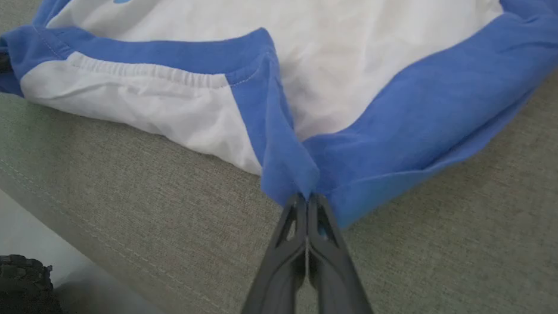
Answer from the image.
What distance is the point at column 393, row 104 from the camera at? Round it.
14 cm.
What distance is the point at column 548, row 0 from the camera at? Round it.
15 cm.
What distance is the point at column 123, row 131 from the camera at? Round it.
20 cm.
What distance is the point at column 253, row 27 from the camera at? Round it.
19 cm.
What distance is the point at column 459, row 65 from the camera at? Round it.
14 cm.
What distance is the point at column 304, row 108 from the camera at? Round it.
17 cm.
